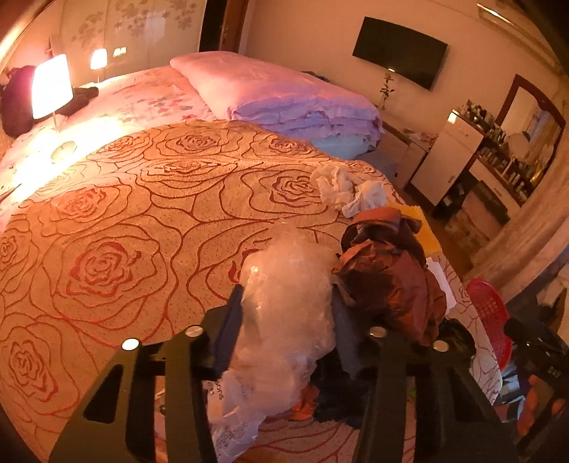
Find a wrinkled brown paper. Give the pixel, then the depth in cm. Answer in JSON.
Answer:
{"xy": [388, 271], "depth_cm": 10.1}

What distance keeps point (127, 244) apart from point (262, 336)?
14.5cm

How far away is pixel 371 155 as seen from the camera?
1085 millimetres

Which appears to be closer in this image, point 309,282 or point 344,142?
point 309,282

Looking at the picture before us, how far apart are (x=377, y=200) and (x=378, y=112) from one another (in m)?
0.98

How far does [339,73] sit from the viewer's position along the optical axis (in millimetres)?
1934

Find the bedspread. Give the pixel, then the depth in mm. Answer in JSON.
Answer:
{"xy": [125, 221], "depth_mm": 170}

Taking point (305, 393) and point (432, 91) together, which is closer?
point (305, 393)

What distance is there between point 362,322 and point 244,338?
58 millimetres

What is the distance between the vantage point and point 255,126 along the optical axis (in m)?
0.39

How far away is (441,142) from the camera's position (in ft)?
3.67

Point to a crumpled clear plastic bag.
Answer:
[285, 285]

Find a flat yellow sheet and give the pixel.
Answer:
(423,228)

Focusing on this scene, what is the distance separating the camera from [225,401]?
8.4cm

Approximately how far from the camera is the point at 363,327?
3.07 inches

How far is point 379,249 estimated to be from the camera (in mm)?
107

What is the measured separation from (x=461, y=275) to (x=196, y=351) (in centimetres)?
160.7

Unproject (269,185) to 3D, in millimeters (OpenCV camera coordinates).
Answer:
(-17, -59, 248)

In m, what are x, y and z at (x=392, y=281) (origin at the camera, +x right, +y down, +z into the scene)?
(0.055, 0.022, 0.100)

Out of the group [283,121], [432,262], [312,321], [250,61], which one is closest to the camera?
[312,321]

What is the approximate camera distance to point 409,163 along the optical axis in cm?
140.1
